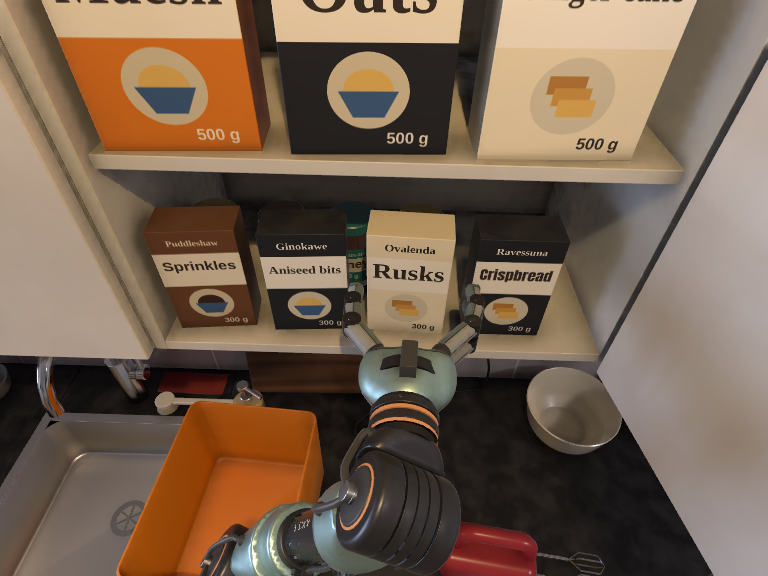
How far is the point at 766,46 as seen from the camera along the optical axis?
35.6cm

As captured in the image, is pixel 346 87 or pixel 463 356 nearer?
pixel 346 87

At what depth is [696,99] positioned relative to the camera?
43.3 centimetres

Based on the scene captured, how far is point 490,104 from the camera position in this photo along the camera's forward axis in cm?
41.6

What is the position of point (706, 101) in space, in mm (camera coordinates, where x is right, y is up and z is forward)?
(286, 166, 419)

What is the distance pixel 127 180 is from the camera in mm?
519

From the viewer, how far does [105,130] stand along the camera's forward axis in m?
0.440

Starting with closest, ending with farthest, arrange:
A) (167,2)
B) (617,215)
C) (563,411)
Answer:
(167,2)
(617,215)
(563,411)

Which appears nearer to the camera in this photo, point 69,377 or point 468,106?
point 468,106

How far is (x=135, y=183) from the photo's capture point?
0.535 metres

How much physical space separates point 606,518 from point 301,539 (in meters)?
0.790

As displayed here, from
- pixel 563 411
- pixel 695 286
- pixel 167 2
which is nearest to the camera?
pixel 167 2

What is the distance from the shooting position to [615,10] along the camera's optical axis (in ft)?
1.202

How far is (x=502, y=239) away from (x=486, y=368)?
70.9 cm

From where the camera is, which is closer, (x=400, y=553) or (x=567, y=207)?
(x=400, y=553)

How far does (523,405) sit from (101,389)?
103.3 centimetres

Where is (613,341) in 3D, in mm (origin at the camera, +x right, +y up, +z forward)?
(275, -64, 567)

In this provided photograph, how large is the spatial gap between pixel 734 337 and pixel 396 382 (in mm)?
286

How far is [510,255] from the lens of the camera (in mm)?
540

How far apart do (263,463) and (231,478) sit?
0.230ft

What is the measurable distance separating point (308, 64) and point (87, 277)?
334 millimetres

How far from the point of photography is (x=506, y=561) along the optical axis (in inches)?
32.37

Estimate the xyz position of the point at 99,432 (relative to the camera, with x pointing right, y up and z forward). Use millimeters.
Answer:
(-679, -345, 1127)
